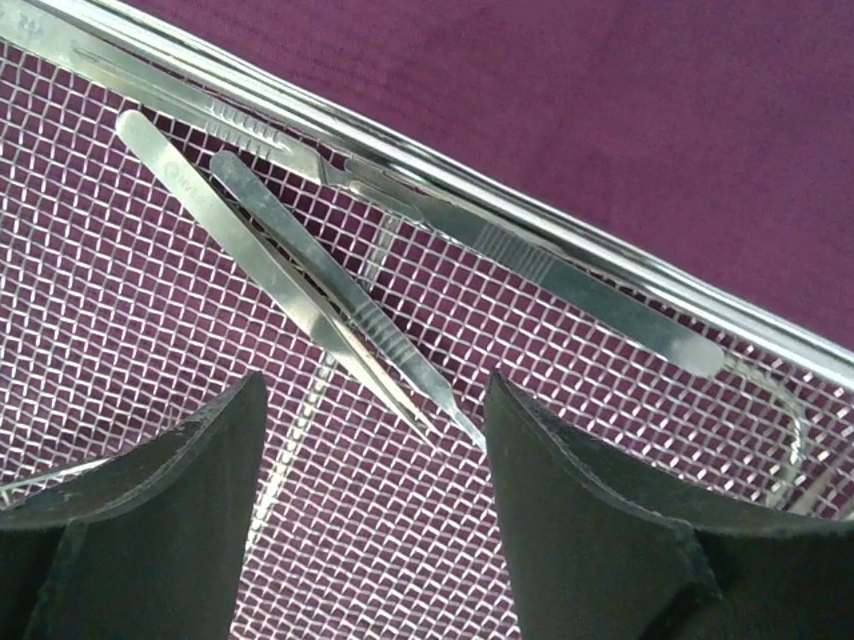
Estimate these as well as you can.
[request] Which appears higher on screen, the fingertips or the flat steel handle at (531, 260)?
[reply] the flat steel handle at (531, 260)
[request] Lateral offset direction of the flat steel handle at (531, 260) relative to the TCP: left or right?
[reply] right
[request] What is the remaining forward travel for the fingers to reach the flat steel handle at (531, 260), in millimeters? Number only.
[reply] 37
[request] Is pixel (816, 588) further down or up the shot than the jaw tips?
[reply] down
